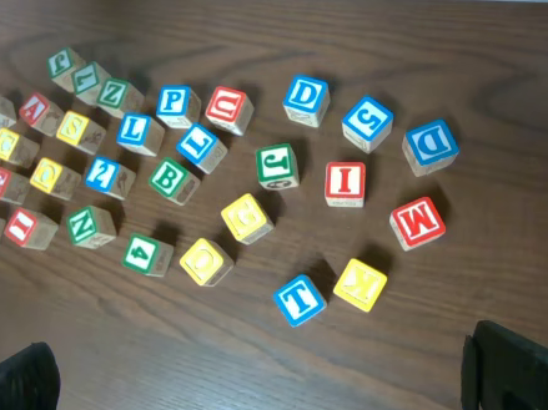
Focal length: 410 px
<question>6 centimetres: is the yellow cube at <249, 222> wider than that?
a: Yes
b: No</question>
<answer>b: No</answer>
